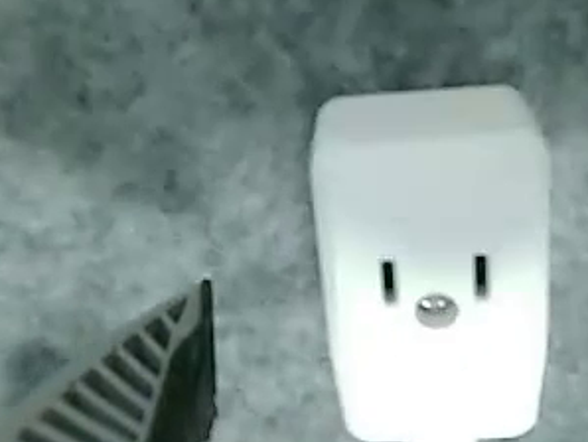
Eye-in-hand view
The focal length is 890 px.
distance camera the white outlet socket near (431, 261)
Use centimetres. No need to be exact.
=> 12 centimeters
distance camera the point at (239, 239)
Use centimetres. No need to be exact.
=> 14 centimeters
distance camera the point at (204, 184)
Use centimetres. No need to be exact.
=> 14 centimeters
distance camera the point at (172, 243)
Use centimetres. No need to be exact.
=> 15 centimeters
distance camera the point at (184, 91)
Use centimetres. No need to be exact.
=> 13 centimeters
